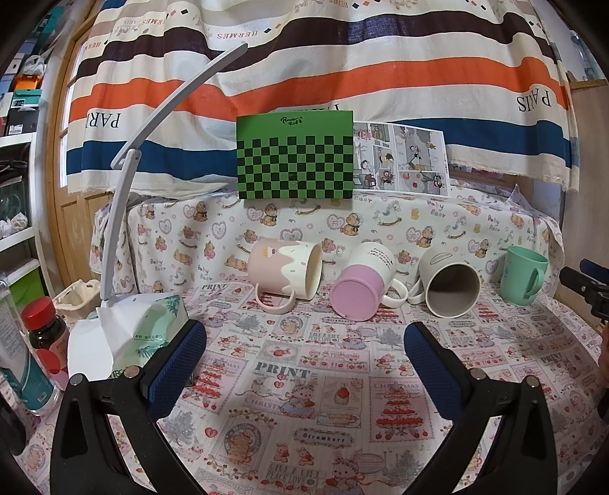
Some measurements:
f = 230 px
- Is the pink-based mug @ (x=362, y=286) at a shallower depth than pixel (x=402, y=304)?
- Yep
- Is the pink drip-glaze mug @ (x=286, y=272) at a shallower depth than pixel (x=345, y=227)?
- Yep
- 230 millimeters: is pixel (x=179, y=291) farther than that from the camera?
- Yep
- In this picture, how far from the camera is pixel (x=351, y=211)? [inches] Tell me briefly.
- The distance from the camera to pixel (x=351, y=211) is 14 inches.
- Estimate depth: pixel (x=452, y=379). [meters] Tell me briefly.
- Measured from the camera, pixel (x=452, y=379) is 0.06 meters away.
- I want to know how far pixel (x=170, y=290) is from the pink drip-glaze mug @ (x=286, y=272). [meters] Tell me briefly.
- The estimated distance from the pink drip-glaze mug @ (x=286, y=272) to pixel (x=170, y=290) is 0.30 meters.
